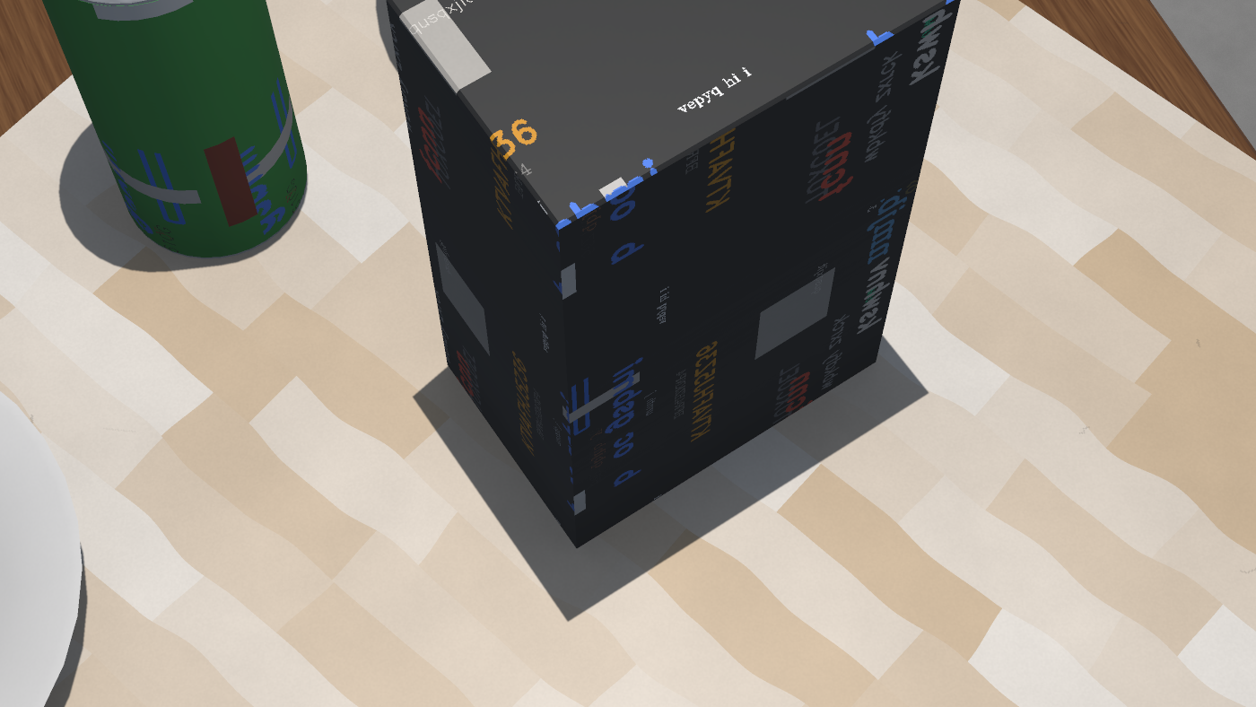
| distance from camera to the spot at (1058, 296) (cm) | 63 |
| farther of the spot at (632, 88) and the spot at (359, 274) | spot at (359, 274) |
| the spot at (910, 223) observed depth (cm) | 64 |
